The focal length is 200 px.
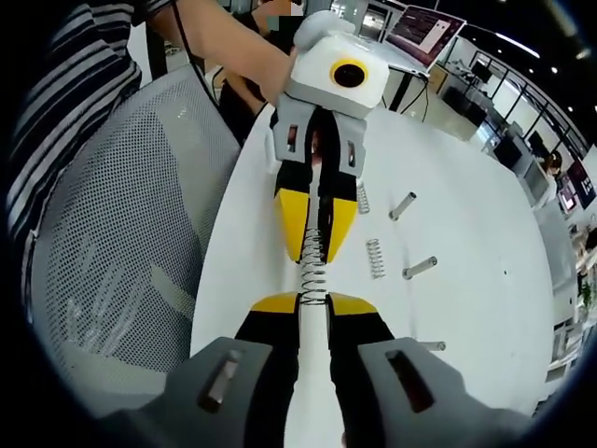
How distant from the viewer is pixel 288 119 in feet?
0.481

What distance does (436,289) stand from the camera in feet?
0.779

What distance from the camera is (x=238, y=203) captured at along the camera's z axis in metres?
0.260

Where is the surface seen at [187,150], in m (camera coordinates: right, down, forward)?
(-0.152, -0.079, 0.209)

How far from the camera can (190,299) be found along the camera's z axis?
8.01 inches

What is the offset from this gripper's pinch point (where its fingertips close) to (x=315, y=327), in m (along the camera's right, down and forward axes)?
(0.005, 0.063, 0.066)

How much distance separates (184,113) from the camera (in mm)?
193

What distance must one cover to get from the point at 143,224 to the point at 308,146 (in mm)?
182

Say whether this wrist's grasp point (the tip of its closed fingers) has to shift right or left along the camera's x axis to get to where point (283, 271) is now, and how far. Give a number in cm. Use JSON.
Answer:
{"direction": "left", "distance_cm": 3.2}

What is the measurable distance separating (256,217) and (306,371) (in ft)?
0.651

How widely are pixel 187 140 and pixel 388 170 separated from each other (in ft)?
1.149

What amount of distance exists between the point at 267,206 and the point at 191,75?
224mm

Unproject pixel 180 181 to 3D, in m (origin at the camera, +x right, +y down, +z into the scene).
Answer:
(-0.154, -0.039, 0.204)

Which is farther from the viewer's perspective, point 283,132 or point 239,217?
point 239,217

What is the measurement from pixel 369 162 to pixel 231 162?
253 millimetres

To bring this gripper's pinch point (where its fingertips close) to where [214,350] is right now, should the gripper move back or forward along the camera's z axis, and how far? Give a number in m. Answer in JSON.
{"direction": "back", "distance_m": 0.076}

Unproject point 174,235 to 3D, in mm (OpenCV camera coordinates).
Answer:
(-156, 27, 195)

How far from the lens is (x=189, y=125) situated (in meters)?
0.207

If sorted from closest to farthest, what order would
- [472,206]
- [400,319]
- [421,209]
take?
[400,319] < [421,209] < [472,206]

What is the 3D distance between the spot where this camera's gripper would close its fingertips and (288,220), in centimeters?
6.2

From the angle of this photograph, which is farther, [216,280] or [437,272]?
[437,272]

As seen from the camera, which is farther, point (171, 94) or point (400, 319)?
point (400, 319)

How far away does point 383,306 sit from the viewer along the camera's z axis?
0.216 m

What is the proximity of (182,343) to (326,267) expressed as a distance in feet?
0.690

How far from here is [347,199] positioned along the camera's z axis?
0.512 feet

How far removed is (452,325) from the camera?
0.207m

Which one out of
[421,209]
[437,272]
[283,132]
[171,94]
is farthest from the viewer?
[421,209]
